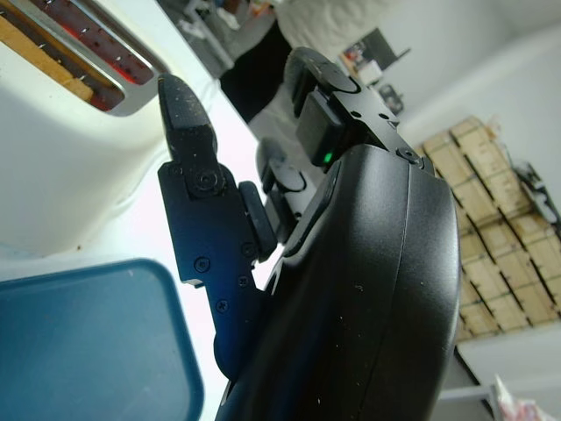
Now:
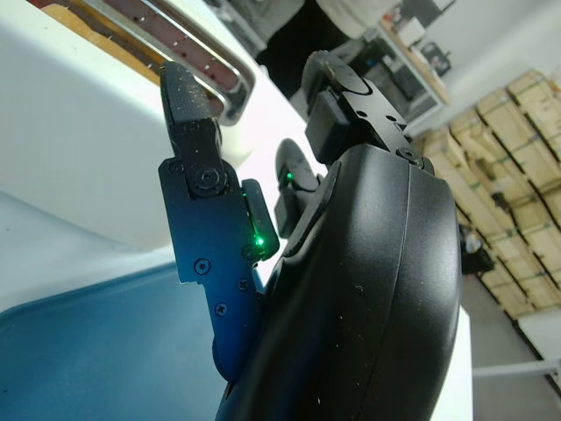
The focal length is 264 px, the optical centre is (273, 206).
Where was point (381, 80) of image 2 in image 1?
hidden
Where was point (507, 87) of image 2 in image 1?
[450, 130]
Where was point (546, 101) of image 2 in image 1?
[483, 144]
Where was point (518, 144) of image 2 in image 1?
[458, 181]
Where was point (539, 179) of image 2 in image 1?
[475, 214]
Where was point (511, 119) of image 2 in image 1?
[452, 159]
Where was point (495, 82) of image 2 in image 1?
[440, 125]
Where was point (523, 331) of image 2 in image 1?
[462, 356]
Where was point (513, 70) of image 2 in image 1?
[456, 116]
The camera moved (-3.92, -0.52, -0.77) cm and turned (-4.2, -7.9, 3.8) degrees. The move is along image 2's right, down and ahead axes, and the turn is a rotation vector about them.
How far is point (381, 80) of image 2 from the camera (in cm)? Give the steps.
Match in image 1: hidden, so can't triangulate
Depth by eye ≈ 294.6 cm
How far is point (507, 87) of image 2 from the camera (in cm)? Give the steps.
Match in image 1: (450, 130)
Lens distortion: small
With the camera's turn undone = (450, 130) rotated by (4.2, 7.9, -3.8) degrees = (508, 84)
Parallax in y = 84 - 87 = -3 px, too small to triangulate
Depth by eye ≈ 257.7 cm
